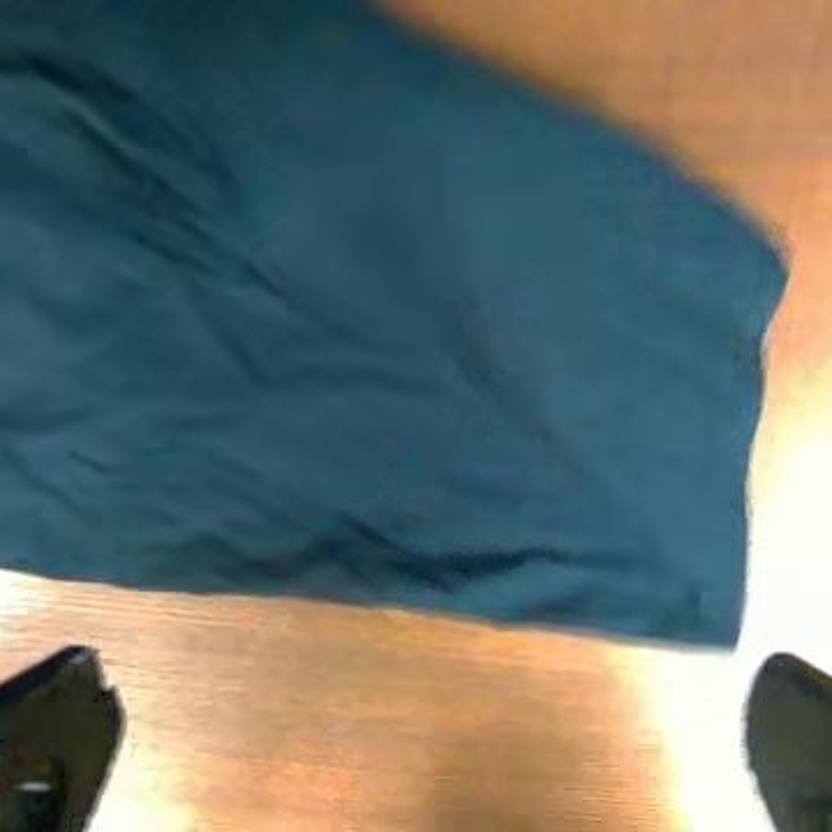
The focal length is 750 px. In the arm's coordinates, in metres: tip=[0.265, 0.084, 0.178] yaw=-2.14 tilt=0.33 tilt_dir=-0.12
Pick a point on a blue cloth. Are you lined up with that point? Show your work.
Blue cloth: pixel (206, 308)
Where the gripper would land: (506, 444)
Offset right in the picture: about -0.114 m
Offset up in the picture: about 0.049 m
Picture right, in the arm's axes = (cos(yaw), sin(yaw)) = (cos(-2.14), sin(-2.14)) = (-0.539, -0.842)
Picture up, in the arm's axes = (-sin(yaw), cos(yaw)) = (0.842, -0.539)
Move = offset right * picture right + offset up * picture up = -0.114 * (-0.539, -0.842) + 0.049 * (0.842, -0.539) = (0.103, 0.070) m
Target = tip + move = (0.265, 0.084) + (0.103, 0.070) = (0.368, 0.154) m
Distance to move = sqrt(0.103^2 + 0.070^2) = 0.125 m
Lined up (within 0.02 m)? 0.125 >= 0.02, so no
